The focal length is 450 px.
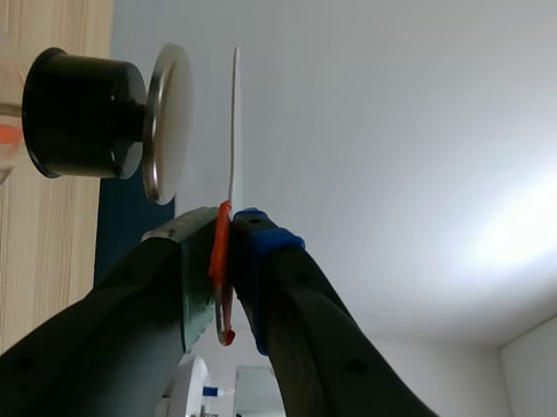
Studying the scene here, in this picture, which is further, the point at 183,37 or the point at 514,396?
the point at 514,396

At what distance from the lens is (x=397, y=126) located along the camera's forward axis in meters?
1.315

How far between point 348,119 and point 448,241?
32.01 inches

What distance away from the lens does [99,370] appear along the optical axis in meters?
0.068

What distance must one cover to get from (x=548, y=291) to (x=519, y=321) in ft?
1.310

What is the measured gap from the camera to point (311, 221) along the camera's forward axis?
174.2 cm

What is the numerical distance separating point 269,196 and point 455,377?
1931 millimetres

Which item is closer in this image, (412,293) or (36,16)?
(36,16)

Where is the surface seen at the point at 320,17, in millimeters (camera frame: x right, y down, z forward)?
(96, -438, 1035)

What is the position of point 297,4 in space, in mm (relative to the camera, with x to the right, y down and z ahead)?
(42, -458, 1008)

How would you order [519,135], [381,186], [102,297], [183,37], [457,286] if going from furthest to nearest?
[457,286] > [381,186] > [519,135] > [183,37] > [102,297]

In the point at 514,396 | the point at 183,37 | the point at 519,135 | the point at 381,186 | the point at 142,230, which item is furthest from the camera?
the point at 514,396

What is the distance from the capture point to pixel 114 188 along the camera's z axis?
567 millimetres

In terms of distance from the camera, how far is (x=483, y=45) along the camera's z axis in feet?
3.568

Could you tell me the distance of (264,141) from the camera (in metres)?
1.385

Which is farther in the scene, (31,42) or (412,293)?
(412,293)

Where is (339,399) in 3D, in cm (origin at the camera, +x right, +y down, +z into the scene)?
(0.8, 2.6, 6.1)

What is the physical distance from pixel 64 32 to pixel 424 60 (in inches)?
37.18

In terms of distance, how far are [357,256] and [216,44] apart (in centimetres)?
116.4

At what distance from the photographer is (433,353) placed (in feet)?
9.273

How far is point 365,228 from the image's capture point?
1.764 meters

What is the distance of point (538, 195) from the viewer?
1552 millimetres

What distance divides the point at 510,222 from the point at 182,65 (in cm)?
179.3
